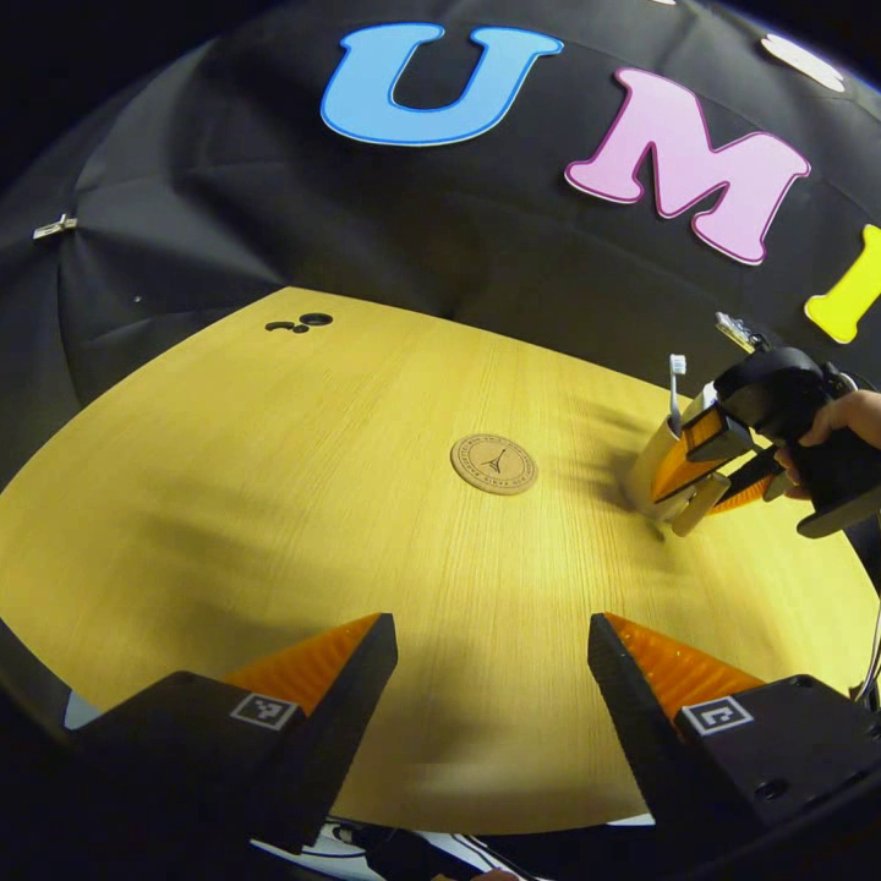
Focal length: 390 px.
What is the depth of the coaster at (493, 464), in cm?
39.0
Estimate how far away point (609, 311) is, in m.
0.60
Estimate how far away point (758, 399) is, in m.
0.23
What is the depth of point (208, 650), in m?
0.15
